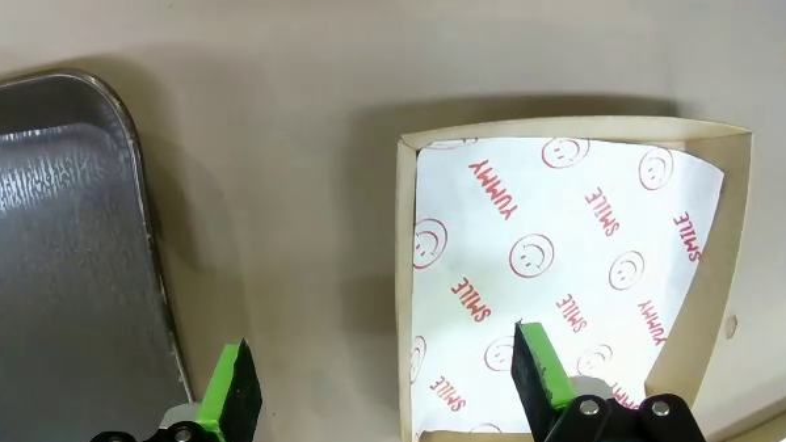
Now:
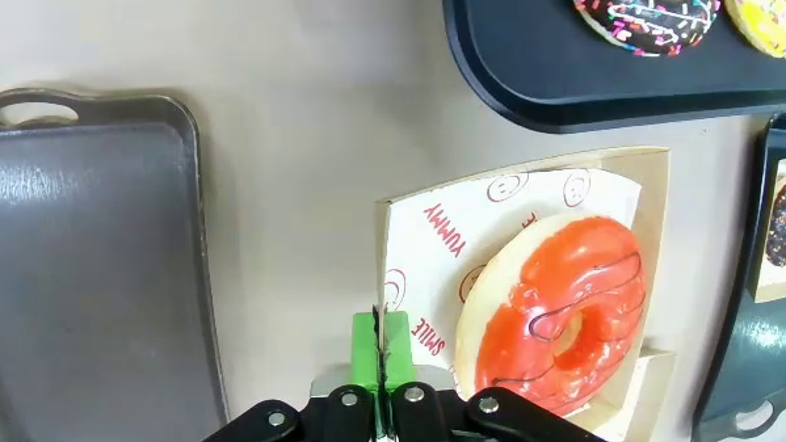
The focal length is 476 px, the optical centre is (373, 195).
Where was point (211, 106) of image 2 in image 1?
[172, 84]
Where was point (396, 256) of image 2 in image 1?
moved
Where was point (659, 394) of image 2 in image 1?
out of view
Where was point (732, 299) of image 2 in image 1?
out of view
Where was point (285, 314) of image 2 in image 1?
[338, 441]
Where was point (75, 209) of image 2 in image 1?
out of view
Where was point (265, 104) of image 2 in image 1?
[280, 72]
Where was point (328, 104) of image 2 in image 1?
[412, 67]
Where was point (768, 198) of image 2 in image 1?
out of view
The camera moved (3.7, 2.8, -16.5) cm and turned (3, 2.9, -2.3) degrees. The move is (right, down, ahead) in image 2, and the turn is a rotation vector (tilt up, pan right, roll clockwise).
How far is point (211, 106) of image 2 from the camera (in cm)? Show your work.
Same point in image 1: (172, 84)
Lens distortion: too large to triangulate
Estimated depth ≈ 31.4 cm
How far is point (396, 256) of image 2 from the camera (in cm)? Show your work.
Same point in image 1: it moved, so can't triangulate
Estimated depth ≈ 15.3 cm
